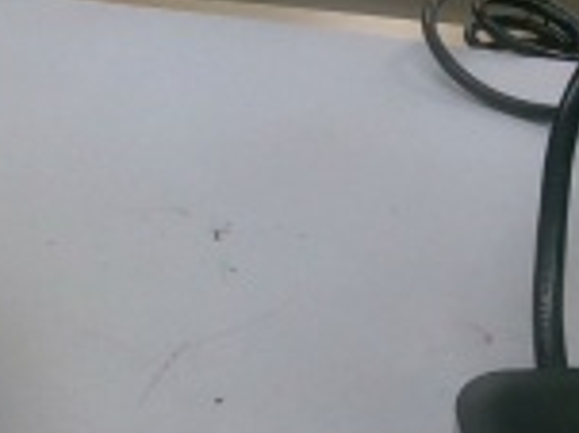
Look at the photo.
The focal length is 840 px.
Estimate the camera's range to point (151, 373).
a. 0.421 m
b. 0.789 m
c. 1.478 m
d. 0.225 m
d.
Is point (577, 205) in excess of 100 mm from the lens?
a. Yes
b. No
a.
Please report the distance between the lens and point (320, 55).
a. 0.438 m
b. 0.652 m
a.
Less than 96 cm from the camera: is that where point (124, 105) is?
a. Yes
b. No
a.
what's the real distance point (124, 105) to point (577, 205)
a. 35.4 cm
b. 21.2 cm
b.
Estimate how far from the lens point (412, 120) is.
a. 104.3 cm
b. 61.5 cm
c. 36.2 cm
c.
